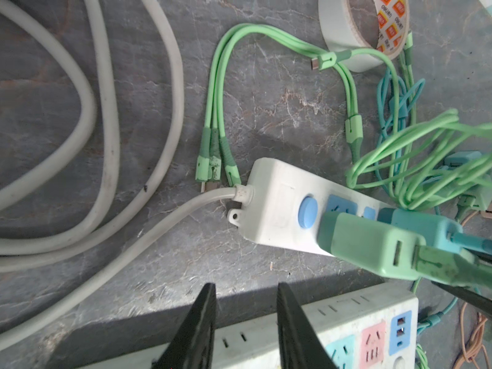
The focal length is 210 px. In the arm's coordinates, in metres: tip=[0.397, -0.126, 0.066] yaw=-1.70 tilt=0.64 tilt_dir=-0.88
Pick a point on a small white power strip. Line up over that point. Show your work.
Small white power strip: at (275, 197)
Going straight down, the gripper lands at: (210, 257)
Error right in the image ≈ 0.028 m
Error up in the image ≈ 0.040 m
Image right, in the arm's axes = (cos(yaw), sin(yaw)) = (cos(-1.70), sin(-1.70)) = (-0.129, -0.992)
Image up, in the arm's axes = (-sin(yaw), cos(yaw)) = (0.992, -0.129)
Move = error right * image right + error up * image up = 0.028 * (-0.129, -0.992) + 0.040 * (0.992, -0.129) = (0.036, -0.033) m
Goal = tip + move = (0.397, -0.126) + (0.036, -0.033) = (0.433, -0.159) m
Length of the move = sqrt(0.036^2 + (-0.033)^2) = 0.049 m
Lined up before the move (within 0.02 m)? 0.049 >= 0.02, so no
